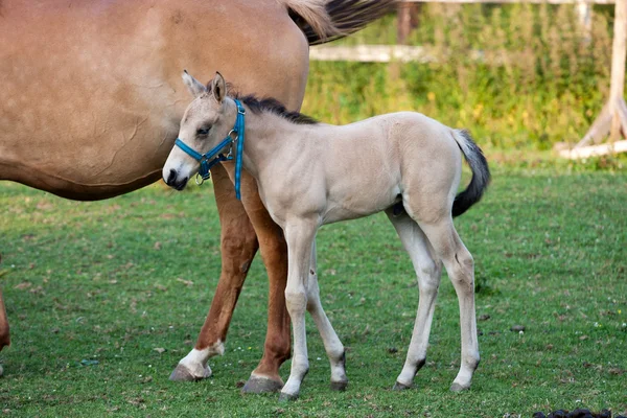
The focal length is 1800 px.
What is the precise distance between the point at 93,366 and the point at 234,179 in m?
2.20

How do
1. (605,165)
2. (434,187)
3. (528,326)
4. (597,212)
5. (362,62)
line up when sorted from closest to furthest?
(434,187), (528,326), (597,212), (605,165), (362,62)

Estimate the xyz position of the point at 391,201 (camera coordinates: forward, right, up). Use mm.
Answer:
(9594, 414, 42)

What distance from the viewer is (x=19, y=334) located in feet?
41.9

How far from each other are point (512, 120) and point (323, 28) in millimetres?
15484

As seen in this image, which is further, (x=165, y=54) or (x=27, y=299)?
(x=27, y=299)

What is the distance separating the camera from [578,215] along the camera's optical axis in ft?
59.1

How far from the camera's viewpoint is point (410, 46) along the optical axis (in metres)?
29.0

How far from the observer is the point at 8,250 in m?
17.5

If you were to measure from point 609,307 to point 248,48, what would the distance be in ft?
13.8

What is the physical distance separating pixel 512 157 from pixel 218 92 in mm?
14748

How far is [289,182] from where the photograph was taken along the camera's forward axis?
9.22 metres

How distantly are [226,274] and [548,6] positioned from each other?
1717cm

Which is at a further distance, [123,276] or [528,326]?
[123,276]

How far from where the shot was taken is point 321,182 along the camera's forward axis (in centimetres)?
930

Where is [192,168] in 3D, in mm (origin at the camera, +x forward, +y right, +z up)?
(9000, -602, 201)

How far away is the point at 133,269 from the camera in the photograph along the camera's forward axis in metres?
16.2

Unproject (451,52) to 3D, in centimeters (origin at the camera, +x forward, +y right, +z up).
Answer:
(2780, 213, 241)

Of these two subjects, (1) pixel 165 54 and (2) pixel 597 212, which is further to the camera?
(2) pixel 597 212

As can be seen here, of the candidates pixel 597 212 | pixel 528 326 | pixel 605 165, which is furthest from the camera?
pixel 605 165

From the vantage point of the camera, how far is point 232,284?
11062mm

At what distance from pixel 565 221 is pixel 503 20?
36.0 feet

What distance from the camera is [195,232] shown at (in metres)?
18.2
